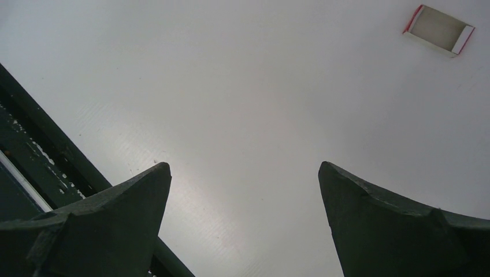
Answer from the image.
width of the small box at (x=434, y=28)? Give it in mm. 42 mm.
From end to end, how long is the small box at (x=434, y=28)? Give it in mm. 68 mm.
